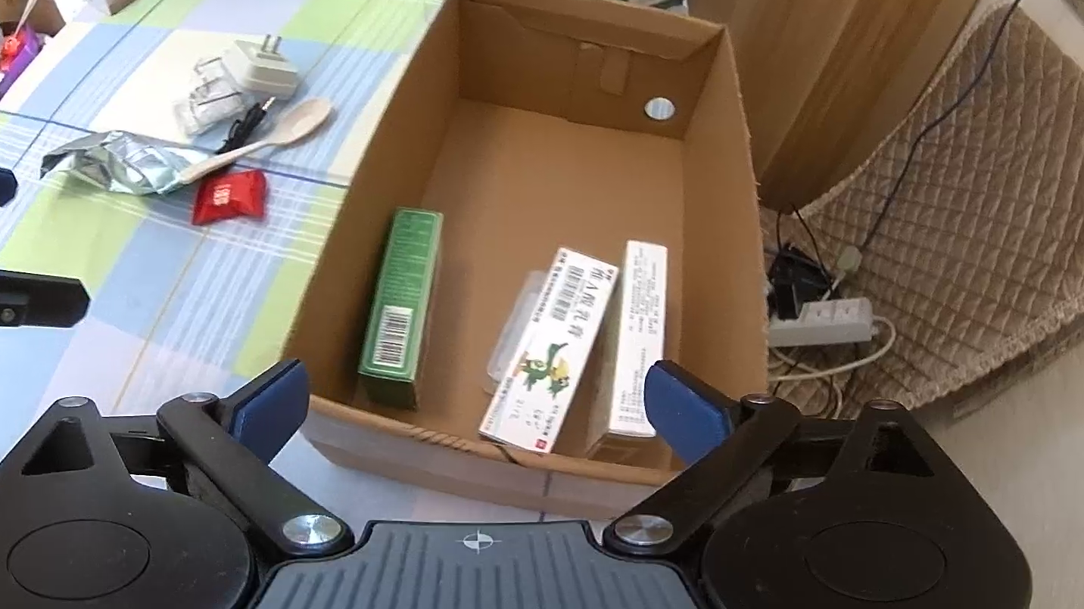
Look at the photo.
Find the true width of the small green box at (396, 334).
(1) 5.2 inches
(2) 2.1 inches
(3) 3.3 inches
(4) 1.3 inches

4

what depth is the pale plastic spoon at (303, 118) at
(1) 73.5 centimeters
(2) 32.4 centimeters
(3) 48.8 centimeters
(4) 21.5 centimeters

3

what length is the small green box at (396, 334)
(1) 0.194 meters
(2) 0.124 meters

2

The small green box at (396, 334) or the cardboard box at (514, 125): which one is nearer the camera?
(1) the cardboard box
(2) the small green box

2

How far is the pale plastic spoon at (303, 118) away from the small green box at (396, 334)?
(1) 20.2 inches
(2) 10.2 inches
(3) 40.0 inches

2

